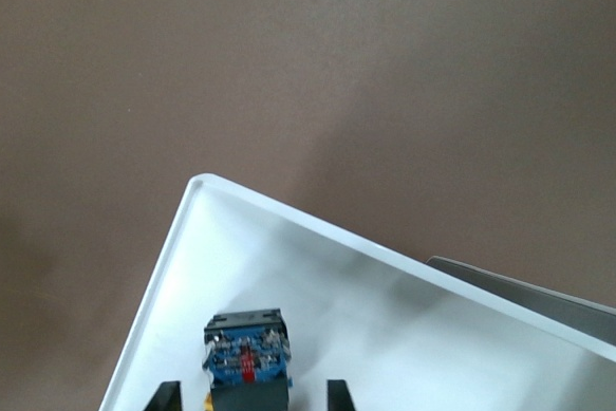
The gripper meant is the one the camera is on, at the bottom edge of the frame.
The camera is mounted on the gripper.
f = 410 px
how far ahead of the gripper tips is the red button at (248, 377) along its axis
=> Something like 0.4 inches.
